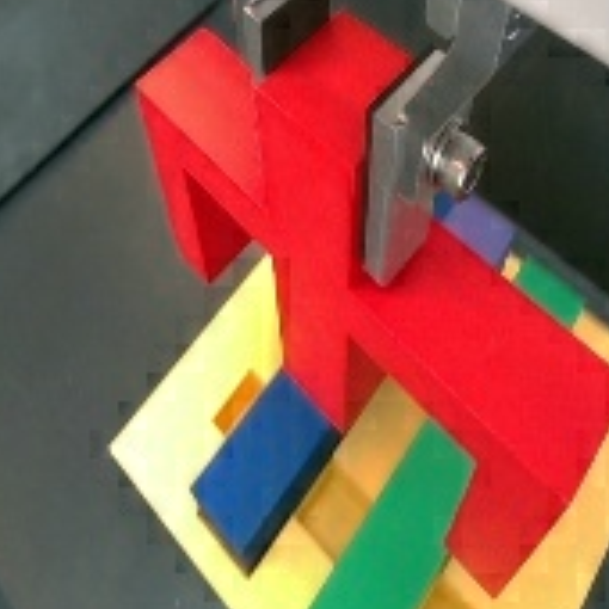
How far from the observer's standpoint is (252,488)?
0.275 metres

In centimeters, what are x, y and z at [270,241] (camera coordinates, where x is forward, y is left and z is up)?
(17.0, 1.0, 1.4)

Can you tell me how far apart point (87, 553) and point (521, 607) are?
0.254 m

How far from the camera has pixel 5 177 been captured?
45.9cm

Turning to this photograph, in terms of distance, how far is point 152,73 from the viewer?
191 mm

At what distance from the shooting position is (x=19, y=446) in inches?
14.86

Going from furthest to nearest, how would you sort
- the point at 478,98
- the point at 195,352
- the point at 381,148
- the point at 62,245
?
1. the point at 62,245
2. the point at 478,98
3. the point at 195,352
4. the point at 381,148

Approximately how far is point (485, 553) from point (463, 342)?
56mm

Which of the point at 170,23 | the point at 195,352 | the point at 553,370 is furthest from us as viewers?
the point at 170,23

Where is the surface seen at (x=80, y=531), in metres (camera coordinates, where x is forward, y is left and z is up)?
(0.352, 0.142, -0.108)

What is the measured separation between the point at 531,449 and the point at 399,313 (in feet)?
0.135

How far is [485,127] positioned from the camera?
41.0 centimetres

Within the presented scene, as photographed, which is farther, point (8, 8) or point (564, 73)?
point (8, 8)

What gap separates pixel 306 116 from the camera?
0.439 feet

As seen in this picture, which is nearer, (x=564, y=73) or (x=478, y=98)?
(x=564, y=73)

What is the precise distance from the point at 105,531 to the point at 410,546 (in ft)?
0.654

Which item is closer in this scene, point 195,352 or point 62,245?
point 195,352

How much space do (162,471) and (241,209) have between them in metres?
0.173

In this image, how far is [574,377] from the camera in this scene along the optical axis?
13.8 cm

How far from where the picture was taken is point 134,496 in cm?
36.0

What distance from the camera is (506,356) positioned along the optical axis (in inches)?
5.57

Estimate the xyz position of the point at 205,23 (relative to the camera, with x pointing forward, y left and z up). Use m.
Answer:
(0.543, 0.095, 0.204)

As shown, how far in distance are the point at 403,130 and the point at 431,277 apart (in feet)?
0.153
